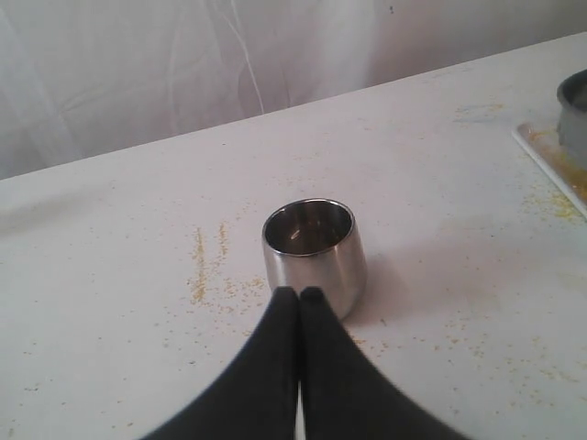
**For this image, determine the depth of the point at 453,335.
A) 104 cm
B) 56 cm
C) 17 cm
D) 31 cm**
D

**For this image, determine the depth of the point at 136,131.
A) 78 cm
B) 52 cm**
A

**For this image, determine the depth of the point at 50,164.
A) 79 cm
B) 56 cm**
A

